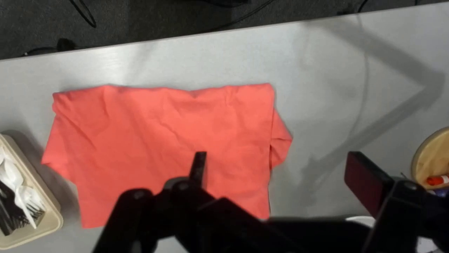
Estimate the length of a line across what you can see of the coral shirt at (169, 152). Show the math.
True span ≈ 48.2 cm
Endpoints: (42, 159), (289, 146)
Span in the image = √((289 − 42)² + (159 − 146)²) = 247 px
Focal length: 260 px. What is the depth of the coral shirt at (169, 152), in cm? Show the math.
Distance from the camera = focal length × true span ÷ span in the image = 260 × 48.2 ÷ 247 = 50.7 cm
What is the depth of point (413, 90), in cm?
50.2
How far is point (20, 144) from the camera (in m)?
0.499
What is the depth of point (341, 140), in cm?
52.8
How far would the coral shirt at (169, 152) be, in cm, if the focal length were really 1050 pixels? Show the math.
Distance from the camera = focal length × true span ÷ span in the image = 1050 × 48.2 ÷ 247 = 204.9 cm
